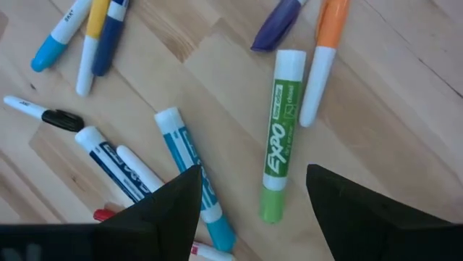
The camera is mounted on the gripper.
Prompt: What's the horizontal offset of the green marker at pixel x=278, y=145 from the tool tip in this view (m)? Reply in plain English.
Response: The lateral move that lines the hand up with the green marker at pixel x=278, y=145 is 0.019 meters right.

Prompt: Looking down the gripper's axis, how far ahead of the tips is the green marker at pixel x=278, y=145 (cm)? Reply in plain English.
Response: The approach-axis offset between the TCP and the green marker at pixel x=278, y=145 is 4.3 centimeters.

